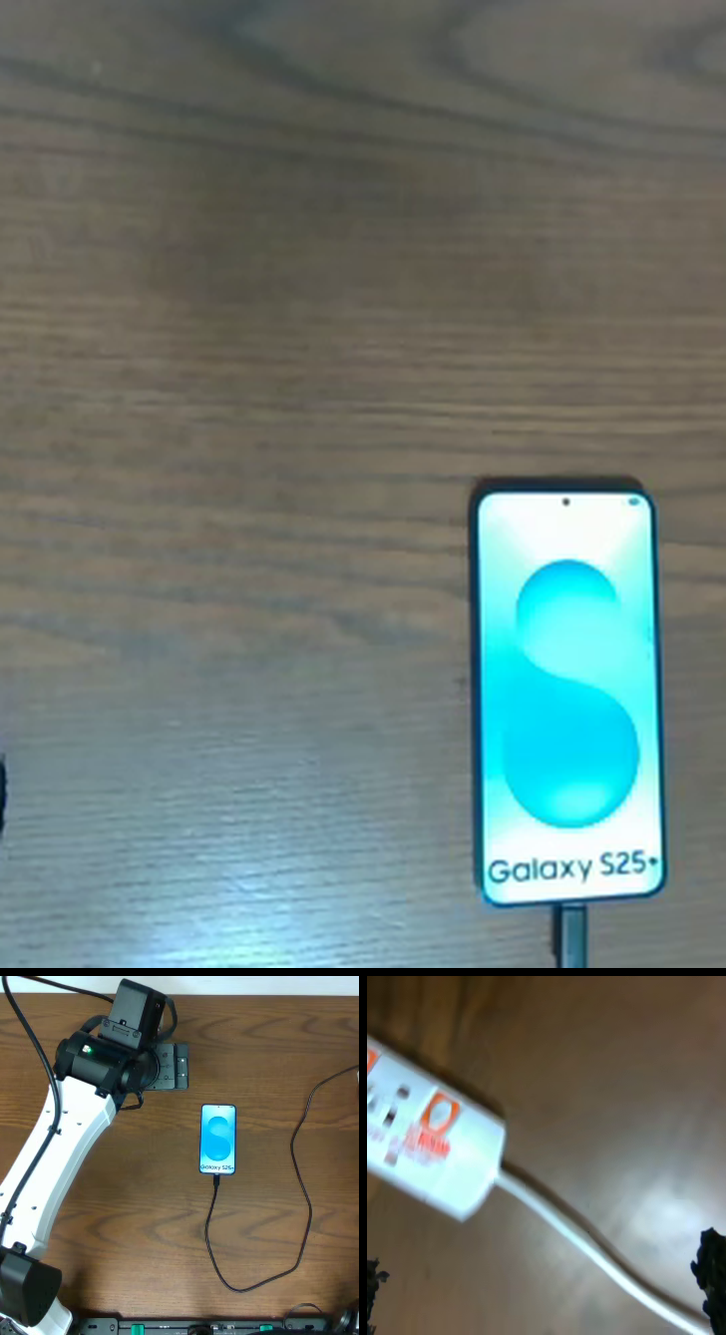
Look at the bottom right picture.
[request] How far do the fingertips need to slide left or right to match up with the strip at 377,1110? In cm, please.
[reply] Roughly 8.3 cm to the left for the strip at 377,1110.
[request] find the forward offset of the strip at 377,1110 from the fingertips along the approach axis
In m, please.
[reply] Roughly 0.105 m.
